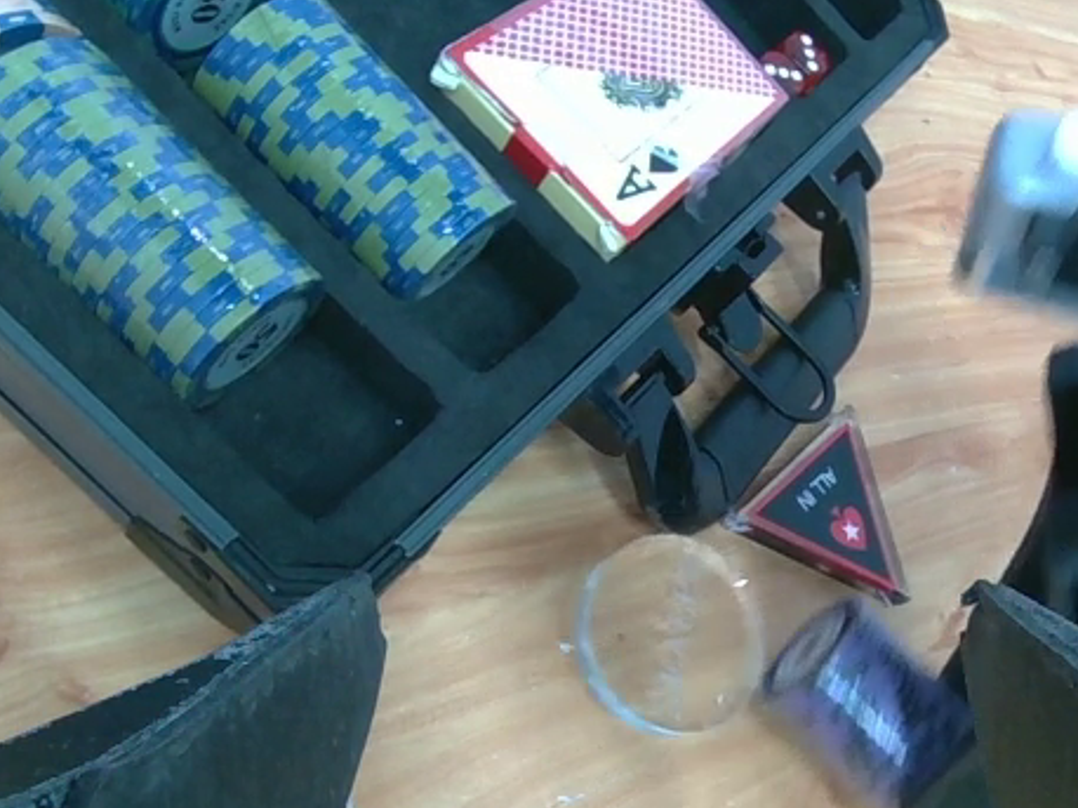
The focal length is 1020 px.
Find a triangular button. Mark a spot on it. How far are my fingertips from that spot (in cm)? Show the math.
Where the fingertips would meet: pixel (672, 605), depth ≈ 14.9 cm
Triangular button: pixel (813, 517), depth ≈ 32.8 cm
Forward = object depth − fingertip depth = 32.8 − 14.9 = 17.9 cm
Right of the fingertips ≈ 4.4 cm
Down from the fingertips ≈ -0.7 cm
Distance = √(forward² + right² + down²) = √(17.9² + 4.4² + (-0.7)²) = 18.4 cm
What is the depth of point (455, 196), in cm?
22.8
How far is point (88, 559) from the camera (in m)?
0.23
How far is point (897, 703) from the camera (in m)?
0.27
